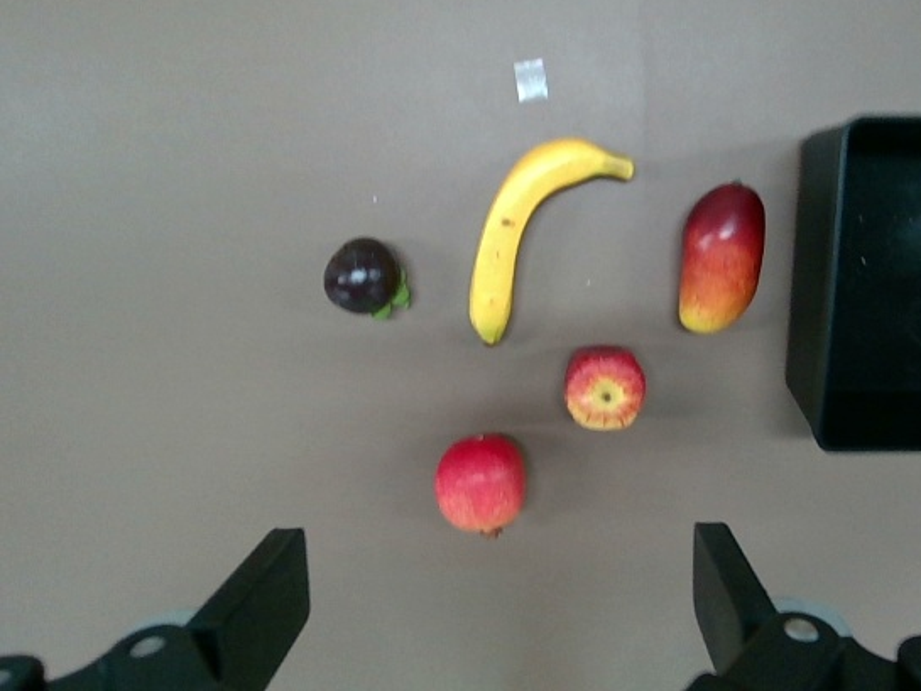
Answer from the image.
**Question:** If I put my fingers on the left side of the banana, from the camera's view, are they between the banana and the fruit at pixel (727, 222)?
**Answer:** no

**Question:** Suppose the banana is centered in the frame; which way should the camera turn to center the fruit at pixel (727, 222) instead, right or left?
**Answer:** right

